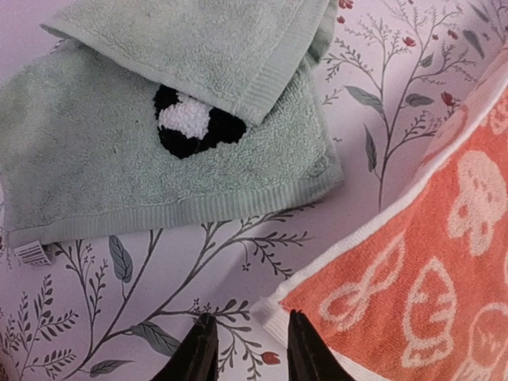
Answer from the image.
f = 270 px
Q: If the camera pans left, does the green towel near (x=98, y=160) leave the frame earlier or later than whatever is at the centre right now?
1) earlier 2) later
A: 2
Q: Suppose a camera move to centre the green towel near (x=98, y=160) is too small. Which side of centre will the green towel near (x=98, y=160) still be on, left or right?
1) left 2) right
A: 1
